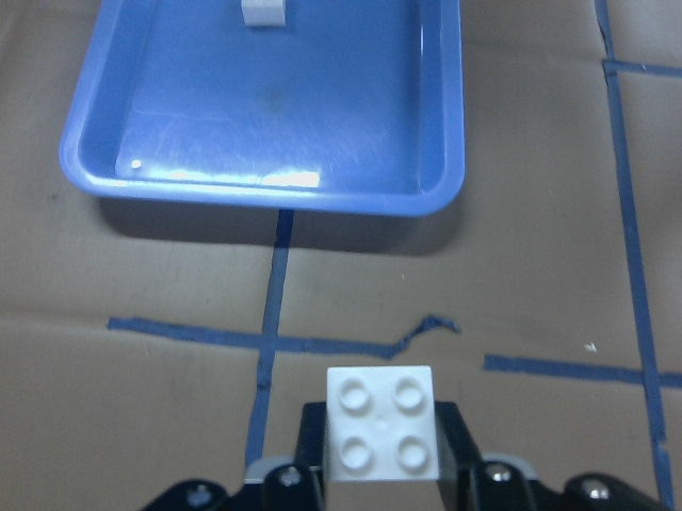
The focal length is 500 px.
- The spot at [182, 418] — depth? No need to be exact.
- Somewhere near 29 cm.
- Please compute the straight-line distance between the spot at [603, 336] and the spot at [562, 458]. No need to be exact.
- The distance is about 8 cm.
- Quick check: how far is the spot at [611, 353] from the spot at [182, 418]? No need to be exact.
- Roughly 27 cm.
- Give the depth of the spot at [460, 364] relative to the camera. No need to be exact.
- Around 31 cm.
